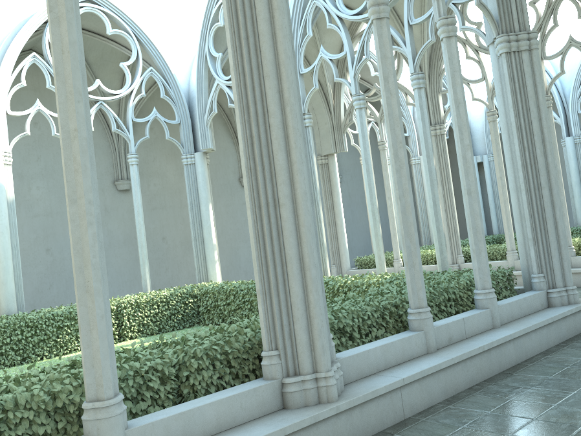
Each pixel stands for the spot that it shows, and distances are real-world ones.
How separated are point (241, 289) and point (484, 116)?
588 inches

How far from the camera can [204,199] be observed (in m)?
14.0

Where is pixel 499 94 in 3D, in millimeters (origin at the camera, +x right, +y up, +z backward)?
(2950, 1738, -8010)

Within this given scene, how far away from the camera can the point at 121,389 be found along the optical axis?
4170mm

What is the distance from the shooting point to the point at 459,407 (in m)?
5.05

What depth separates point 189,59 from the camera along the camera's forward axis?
15458mm

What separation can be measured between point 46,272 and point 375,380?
1302 cm

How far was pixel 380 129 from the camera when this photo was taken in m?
15.7

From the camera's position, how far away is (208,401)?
408 centimetres

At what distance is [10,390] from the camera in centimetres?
424

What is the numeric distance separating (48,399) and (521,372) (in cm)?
451

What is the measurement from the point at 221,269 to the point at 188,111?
6812 millimetres

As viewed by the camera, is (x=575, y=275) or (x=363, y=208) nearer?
(x=575, y=275)

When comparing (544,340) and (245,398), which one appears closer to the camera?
(245,398)

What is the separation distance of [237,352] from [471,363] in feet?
8.00

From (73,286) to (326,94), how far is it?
9001 mm

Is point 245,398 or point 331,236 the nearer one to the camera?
point 245,398

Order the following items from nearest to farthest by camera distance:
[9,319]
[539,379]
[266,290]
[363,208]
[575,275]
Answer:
[266,290]
[539,379]
[9,319]
[575,275]
[363,208]

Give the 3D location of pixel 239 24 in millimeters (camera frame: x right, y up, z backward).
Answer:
(-419, 1575, -4653)

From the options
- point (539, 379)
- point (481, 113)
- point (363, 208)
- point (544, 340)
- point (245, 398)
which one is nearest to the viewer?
point (245, 398)

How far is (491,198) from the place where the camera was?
72.7 feet

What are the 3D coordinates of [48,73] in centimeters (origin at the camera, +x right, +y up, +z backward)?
(-508, 304, -1213)

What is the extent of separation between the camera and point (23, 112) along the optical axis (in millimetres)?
11738
